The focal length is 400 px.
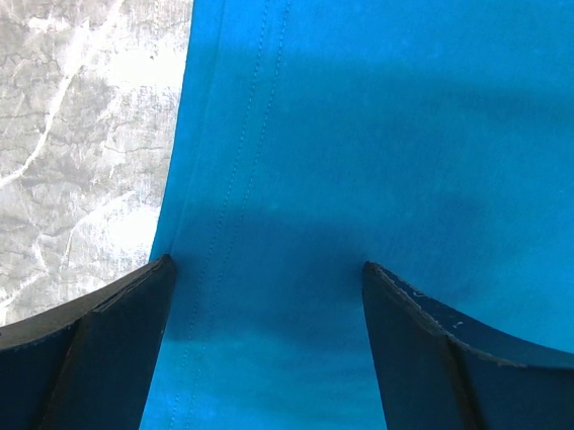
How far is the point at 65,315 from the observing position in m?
0.089

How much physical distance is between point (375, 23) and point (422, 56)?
19mm

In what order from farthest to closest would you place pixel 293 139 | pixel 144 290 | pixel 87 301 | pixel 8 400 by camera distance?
1. pixel 293 139
2. pixel 144 290
3. pixel 87 301
4. pixel 8 400

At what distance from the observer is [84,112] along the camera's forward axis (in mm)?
139

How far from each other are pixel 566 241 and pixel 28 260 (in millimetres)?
205

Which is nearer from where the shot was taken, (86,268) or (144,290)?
(144,290)

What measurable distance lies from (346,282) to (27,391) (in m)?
0.110

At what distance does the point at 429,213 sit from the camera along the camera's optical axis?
14.6 cm

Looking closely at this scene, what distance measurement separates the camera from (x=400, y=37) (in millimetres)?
132

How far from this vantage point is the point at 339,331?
0.514 ft

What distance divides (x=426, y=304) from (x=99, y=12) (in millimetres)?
136

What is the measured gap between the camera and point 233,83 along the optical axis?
13.6 centimetres

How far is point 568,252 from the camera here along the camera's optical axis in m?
0.147

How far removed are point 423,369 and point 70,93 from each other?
14.0cm

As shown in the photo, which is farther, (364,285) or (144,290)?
(364,285)

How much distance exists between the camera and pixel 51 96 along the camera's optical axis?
137mm

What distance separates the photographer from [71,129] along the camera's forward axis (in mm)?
140

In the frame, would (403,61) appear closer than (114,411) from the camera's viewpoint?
No

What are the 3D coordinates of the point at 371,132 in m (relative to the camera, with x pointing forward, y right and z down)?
(0.140, 0.029, -0.029)

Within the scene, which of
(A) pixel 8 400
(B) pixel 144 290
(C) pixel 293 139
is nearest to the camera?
(A) pixel 8 400

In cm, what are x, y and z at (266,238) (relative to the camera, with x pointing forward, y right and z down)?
(14.9, -0.8, 0.9)

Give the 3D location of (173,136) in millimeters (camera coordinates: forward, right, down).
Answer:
(141, -40, -28)

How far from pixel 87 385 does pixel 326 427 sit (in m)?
0.114
